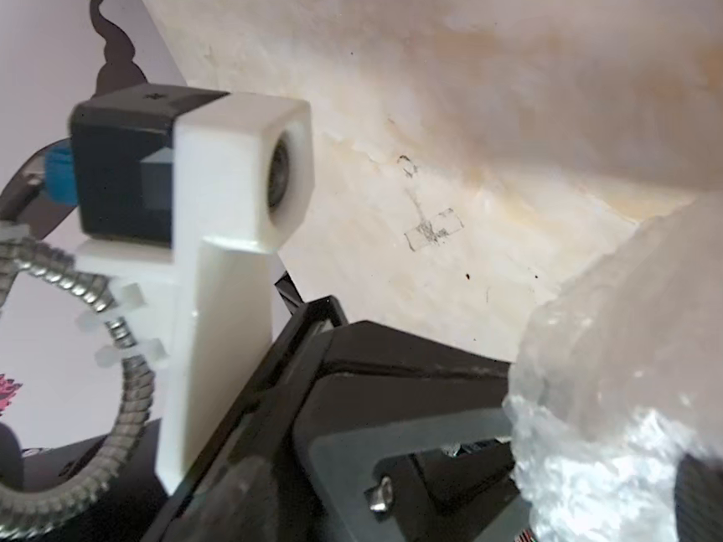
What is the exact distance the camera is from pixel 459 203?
26.8 centimetres

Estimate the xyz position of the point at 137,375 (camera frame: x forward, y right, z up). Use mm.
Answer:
(170, -56, -24)

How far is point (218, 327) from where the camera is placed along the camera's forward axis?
157 millimetres

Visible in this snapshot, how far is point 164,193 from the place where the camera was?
0.137m

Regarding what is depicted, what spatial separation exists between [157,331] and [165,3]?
35.2 cm

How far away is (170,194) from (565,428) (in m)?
0.097

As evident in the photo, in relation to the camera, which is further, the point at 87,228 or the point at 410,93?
the point at 410,93

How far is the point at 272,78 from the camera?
35.3cm

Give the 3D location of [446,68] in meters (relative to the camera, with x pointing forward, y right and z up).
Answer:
(0.214, 0.033, 0.075)

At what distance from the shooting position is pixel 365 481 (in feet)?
0.499

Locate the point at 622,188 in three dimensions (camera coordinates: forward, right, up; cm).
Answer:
(17.7, 8.8, 2.6)

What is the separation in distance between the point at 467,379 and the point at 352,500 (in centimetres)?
3.9

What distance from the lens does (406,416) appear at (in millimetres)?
149

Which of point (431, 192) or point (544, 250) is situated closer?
point (544, 250)

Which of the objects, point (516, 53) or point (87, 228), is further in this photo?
point (516, 53)

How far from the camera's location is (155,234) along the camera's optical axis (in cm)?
14.4

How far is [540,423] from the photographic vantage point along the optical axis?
0.113 meters

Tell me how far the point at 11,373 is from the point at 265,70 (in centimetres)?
36.3

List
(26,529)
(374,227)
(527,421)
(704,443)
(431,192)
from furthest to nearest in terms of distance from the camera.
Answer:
(374,227), (431,192), (26,529), (527,421), (704,443)

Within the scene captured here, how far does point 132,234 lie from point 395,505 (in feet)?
0.297

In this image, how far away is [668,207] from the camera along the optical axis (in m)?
0.166

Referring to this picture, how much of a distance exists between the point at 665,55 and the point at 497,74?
68mm

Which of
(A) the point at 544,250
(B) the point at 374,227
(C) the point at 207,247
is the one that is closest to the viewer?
(C) the point at 207,247
